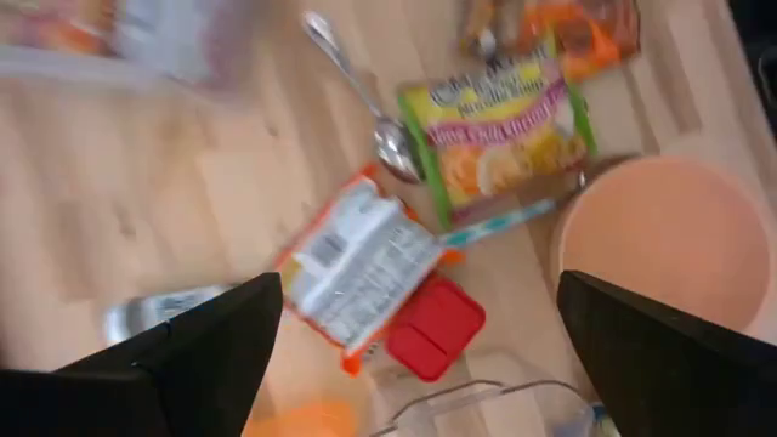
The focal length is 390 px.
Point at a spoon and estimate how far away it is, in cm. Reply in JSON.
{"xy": [395, 146], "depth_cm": 34.3}
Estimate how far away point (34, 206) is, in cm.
35.5
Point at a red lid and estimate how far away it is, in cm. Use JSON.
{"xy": [438, 322], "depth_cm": 27.3}
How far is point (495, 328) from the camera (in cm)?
34.6
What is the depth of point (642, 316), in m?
0.077
